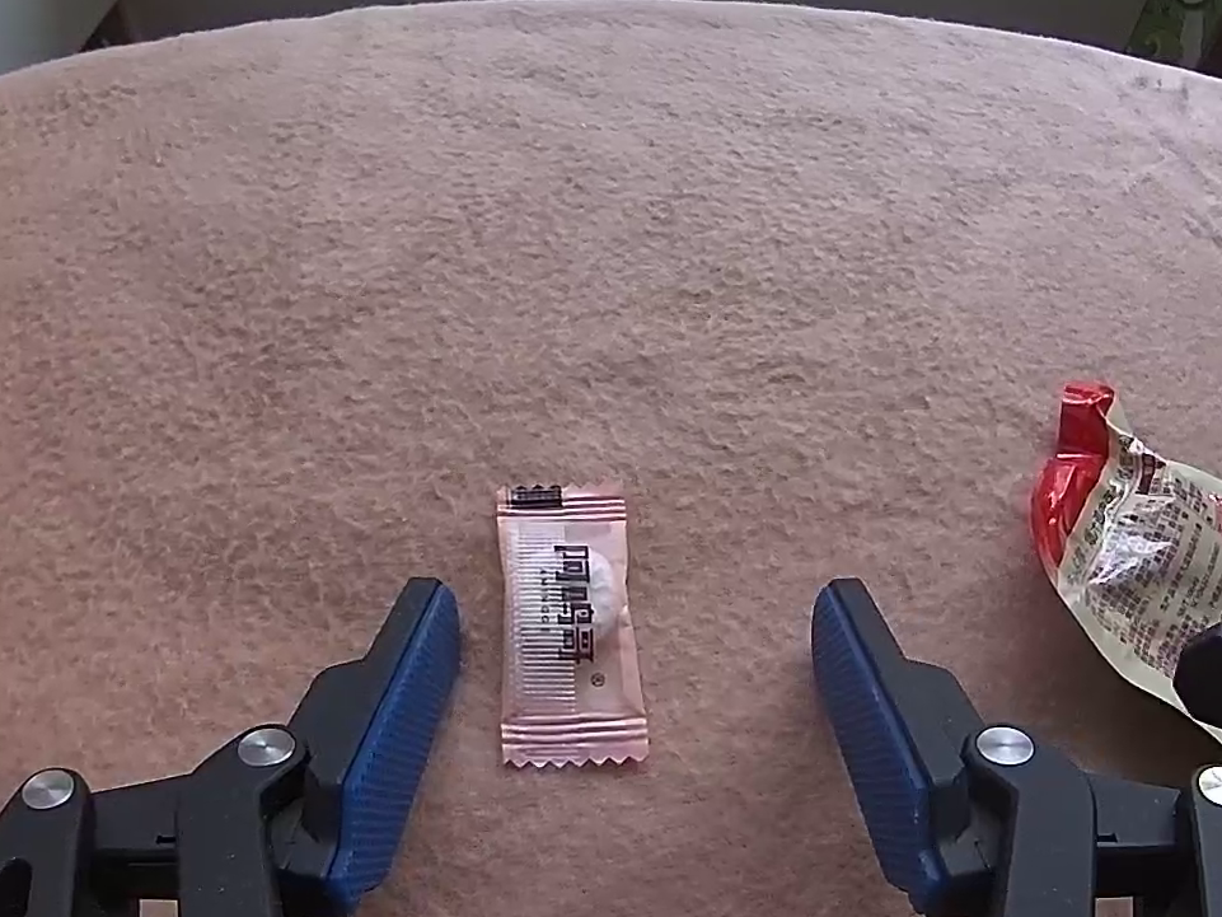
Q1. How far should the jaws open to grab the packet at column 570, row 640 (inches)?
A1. 0.8

